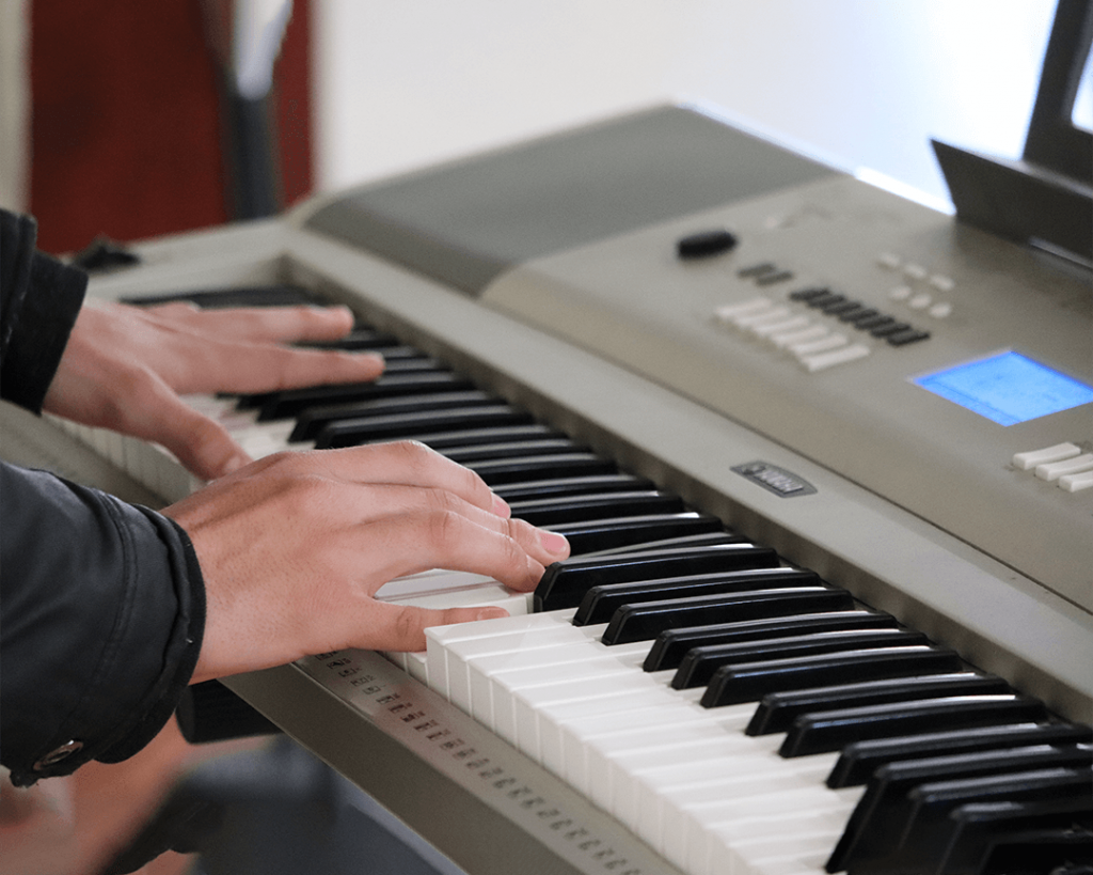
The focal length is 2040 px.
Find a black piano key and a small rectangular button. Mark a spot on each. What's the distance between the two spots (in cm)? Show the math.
Black piano key: pixel (905, 720), depth ≈ 59.8 cm
Small rectangular button: pixel (1044, 455), depth ≈ 69.2 cm
Offset across the image ≈ 10.0 cm
Depth offset = 69.2 − 59.8 = 9.4 cm
Distance = √(offset across the image² + depth offset²) = √(10.0² + 9.4²) = 13.7 cm
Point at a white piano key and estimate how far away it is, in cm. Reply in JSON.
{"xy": [714, 787], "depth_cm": 57.7}
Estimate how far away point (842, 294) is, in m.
0.830
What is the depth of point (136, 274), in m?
0.982
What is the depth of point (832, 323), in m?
0.806
